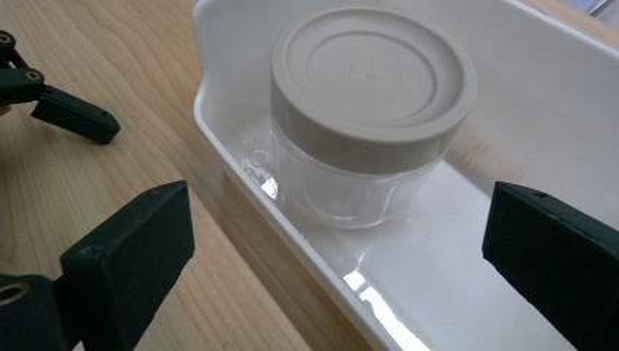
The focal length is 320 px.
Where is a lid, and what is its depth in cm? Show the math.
Position in the image: (374, 79)
Edge pixels: (272, 89), (475, 89)
Size in the image = 475 − 272 = 203 px
Physical size ≈ 7.4 cm
Distance = focal length × physical size / size in the image = 320 × 7.4 / 203 = 11.7 cm
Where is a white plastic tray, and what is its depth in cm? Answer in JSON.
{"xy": [406, 277], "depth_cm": 16.8}
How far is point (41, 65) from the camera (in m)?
0.240
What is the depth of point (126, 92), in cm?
22.9
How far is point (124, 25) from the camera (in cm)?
27.1
